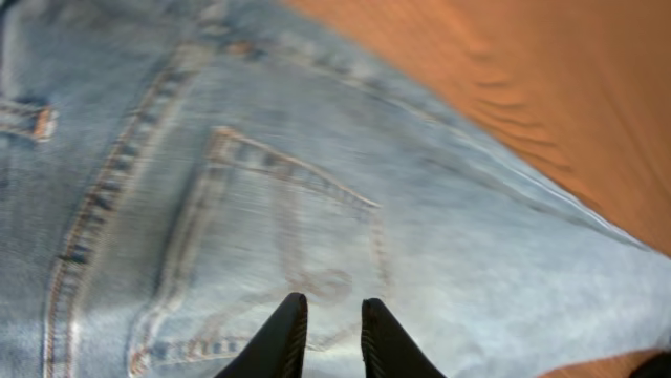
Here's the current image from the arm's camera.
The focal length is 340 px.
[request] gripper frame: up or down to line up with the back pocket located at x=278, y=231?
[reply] down
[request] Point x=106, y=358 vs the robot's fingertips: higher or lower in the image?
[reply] lower
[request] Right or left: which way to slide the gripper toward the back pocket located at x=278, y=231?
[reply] left
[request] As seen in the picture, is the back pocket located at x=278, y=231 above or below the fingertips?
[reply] above
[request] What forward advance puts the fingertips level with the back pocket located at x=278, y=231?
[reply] about 10.7 cm
